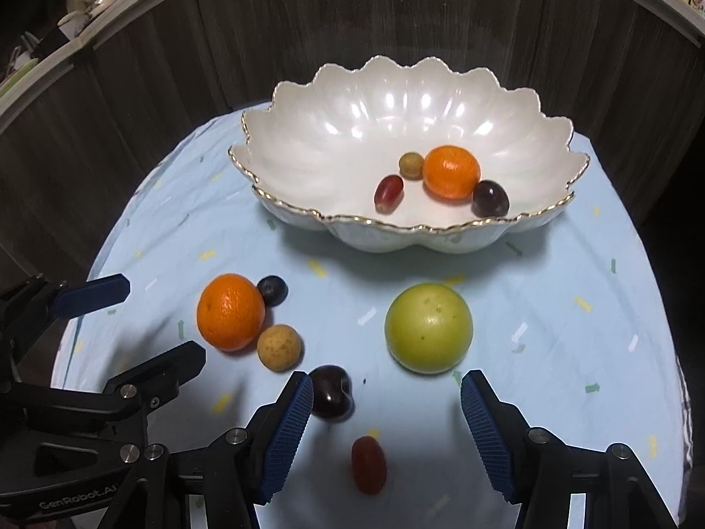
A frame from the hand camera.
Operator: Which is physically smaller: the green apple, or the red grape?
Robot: red grape
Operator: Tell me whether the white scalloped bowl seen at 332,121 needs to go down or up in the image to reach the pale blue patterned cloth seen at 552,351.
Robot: down
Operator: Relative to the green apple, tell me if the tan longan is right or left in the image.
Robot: left
